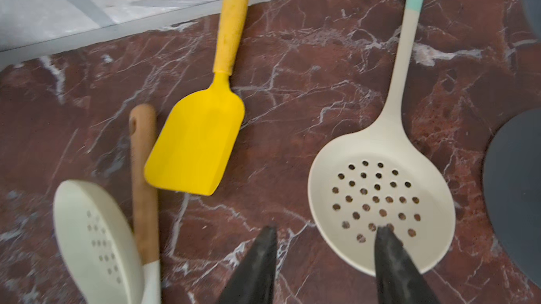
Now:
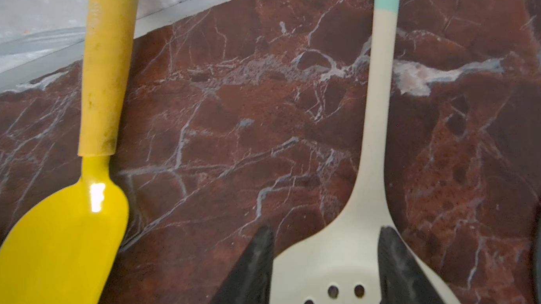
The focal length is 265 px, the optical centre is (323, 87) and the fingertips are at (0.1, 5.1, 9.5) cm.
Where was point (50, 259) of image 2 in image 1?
[196, 128]
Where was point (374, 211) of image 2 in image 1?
[393, 125]
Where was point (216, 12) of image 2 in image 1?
out of view
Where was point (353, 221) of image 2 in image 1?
[379, 129]
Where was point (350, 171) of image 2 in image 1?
[380, 103]
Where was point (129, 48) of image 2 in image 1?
[245, 11]
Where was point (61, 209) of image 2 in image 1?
[200, 102]
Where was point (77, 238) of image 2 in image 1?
[211, 120]
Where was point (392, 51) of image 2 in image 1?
[413, 36]
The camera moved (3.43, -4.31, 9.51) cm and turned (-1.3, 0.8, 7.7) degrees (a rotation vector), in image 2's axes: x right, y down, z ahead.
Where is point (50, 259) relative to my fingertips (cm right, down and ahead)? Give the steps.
In image 1: (196, 128)
Lens distortion: small
Without the rotation = (196, 128) rotated by (1.3, -0.8, -7.7) degrees = (198, 139)
Parallax in x = 198 - 50 = 148 px
Pixels from centre = 198 - 323 = -125 px
Depth = (focal length * move right - pixels from centre * move ahead) / parallax = (265 * 3.43 - (-125) * 9.51) / 148 = (908.95 - (-1188.75)) / 148 = 2097.7 / 148 = 14.2 cm
Right of the camera ≈ -14.7 cm
Down from the camera ≈ 8.6 cm
From the fingertips = (right, down, depth) - fingertips = (-14.7, 8.6, 14.2) - (0.1, 5.1, 9.5) = (-14.8, 3.5, 4.7) cm
Between the fingers? no
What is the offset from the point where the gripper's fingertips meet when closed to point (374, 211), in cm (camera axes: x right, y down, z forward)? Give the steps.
In image 1: (393, 125)
Lens distortion: small
Without the rotation = (393, 125) rotated by (1.3, -0.8, -7.7) degrees = (393, 109)
Parallax in y = 109 - 211 = -102 px
Pixels from centre = 109 - 87 = 22 px
Depth = (focal length * move down - pixels from centre * move ahead) / parallax = (265 * (-4.31) - 22 * 9.51) / (-102) = (-1142.15 - 209.22) / (-102) = -1351.37 / (-102) = 13.2 cm
Right of the camera ≈ 2.5 cm
Down from the camera ≈ 5.7 cm
From the fingertips = (right, down, depth) - fingertips = (2.5, 5.7, 13.2) - (0.1, 5.1, 9.5) = (2.4, 0.6, 3.7) cm
Between the fingers? no
